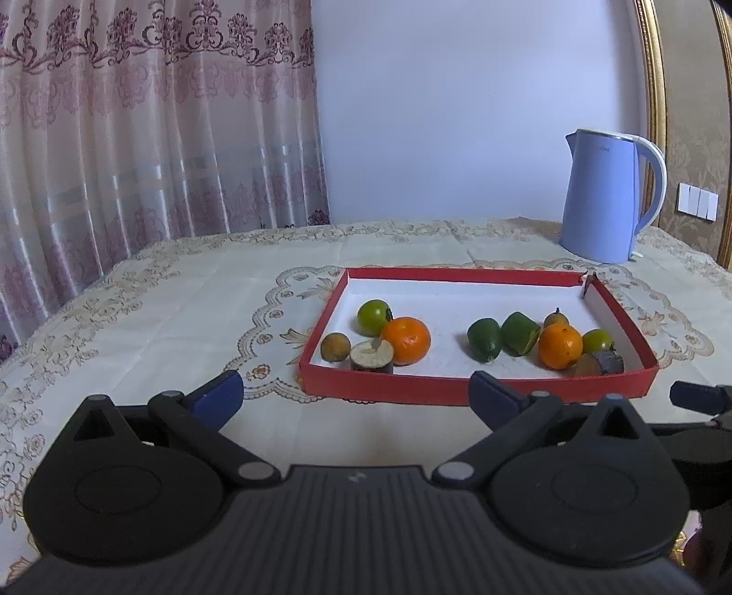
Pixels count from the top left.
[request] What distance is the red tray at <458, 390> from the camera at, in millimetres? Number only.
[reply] 236
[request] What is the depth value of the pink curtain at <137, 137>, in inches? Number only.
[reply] 27.6
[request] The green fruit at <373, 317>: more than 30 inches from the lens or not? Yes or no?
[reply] no
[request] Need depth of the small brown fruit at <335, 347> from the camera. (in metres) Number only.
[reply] 0.294
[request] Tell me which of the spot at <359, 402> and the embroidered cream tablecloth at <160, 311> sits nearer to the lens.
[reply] spot at <359, 402>
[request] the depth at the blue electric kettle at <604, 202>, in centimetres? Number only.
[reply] 45.5
